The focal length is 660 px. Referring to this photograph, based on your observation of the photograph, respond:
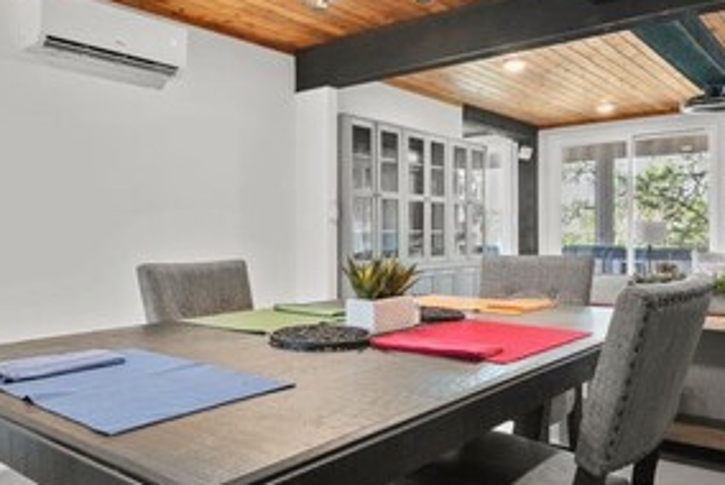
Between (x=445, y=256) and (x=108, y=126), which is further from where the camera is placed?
(x=445, y=256)

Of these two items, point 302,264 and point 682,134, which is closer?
point 302,264

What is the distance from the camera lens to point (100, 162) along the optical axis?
11.0ft

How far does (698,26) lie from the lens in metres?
4.22

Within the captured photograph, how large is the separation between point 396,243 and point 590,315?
321 cm

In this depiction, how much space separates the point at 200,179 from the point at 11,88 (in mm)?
1239

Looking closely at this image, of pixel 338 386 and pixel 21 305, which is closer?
pixel 338 386

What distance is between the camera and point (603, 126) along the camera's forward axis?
8.05m

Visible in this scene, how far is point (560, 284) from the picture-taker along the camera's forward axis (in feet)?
9.17

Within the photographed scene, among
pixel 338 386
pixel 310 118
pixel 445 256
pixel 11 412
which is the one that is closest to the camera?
pixel 11 412

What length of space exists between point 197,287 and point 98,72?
1.66 meters

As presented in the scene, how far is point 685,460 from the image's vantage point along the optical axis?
342cm

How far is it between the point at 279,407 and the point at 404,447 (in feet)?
0.69

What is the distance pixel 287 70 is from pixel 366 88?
34.4 inches

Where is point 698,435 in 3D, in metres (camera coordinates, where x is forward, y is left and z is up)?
(3.36, -1.53, -0.90)

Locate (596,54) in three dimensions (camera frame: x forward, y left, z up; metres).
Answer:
(5.05, -1.65, 1.38)

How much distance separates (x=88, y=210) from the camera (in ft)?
10.8

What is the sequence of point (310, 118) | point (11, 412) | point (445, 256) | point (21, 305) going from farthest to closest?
point (445, 256), point (310, 118), point (21, 305), point (11, 412)

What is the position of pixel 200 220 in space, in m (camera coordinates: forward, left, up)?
(3.93, 1.02, 0.13)

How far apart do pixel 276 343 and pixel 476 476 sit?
0.52m

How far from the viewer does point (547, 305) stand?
2.41 meters

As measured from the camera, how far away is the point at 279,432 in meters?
0.92

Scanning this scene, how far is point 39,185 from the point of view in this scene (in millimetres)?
3089
